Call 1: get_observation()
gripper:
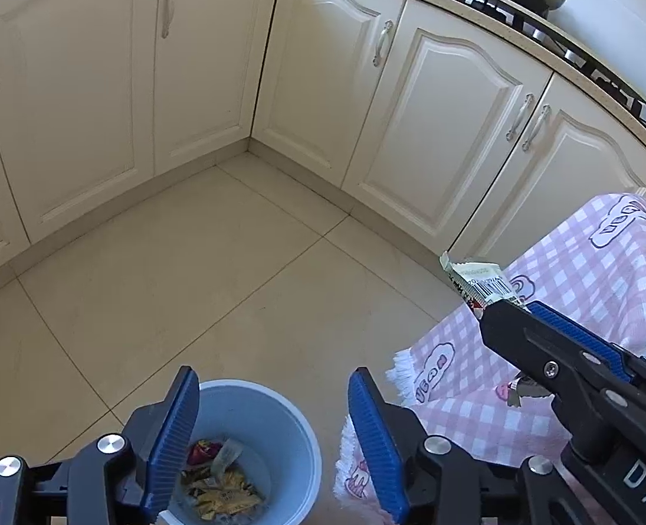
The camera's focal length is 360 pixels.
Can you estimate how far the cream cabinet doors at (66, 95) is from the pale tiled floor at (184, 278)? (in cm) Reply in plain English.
Roughly 54.6 cm in a straight line.
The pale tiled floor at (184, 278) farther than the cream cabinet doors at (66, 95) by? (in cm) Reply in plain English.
Estimated 30.5 cm.
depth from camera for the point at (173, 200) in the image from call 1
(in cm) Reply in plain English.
Looks like 106.3 cm.
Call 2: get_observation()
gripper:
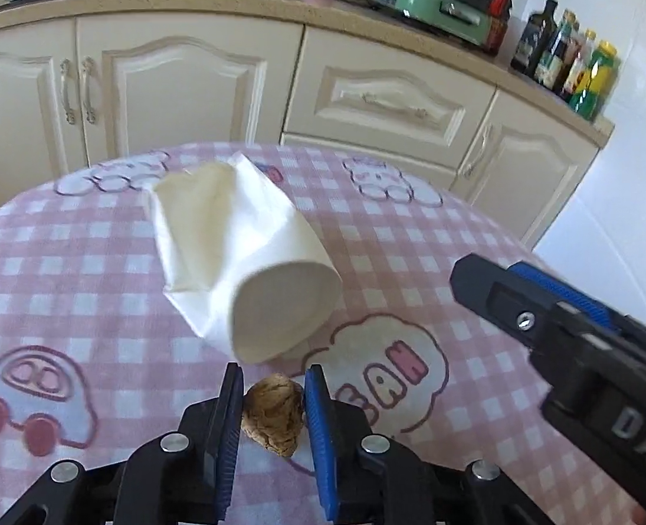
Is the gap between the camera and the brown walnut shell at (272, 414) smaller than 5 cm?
no
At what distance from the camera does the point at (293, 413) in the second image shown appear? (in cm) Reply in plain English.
About 11.7 cm from the camera.
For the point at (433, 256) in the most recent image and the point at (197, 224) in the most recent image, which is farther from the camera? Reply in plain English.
The point at (433, 256) in the most recent image is the farther one.
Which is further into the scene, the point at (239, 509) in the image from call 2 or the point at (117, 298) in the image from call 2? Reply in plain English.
Probably the point at (117, 298) in the image from call 2.
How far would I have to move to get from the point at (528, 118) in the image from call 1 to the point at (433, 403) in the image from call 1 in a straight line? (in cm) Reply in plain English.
They're about 78.2 cm apart.
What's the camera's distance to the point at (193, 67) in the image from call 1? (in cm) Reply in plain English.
Somewhere near 85.5 cm.
